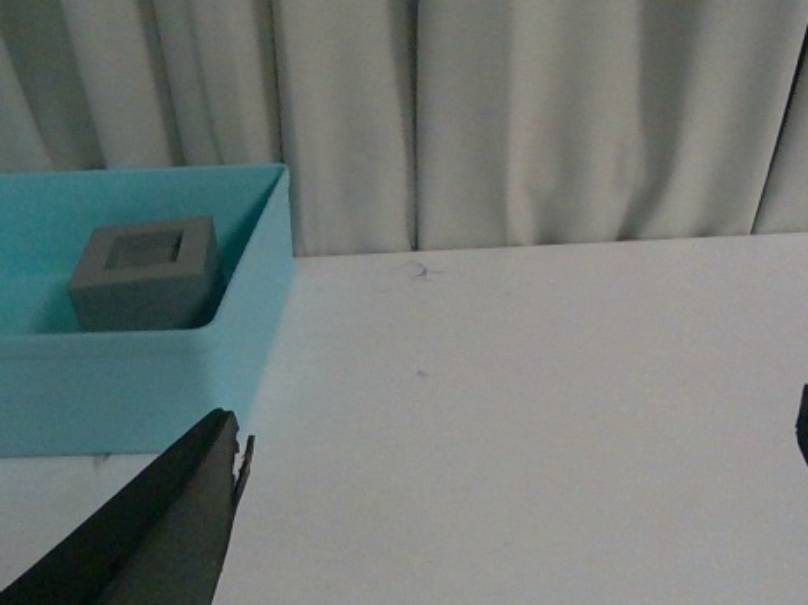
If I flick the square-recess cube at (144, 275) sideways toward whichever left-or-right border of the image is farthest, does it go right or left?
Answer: Right
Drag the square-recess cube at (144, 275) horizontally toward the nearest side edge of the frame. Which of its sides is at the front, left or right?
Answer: Left
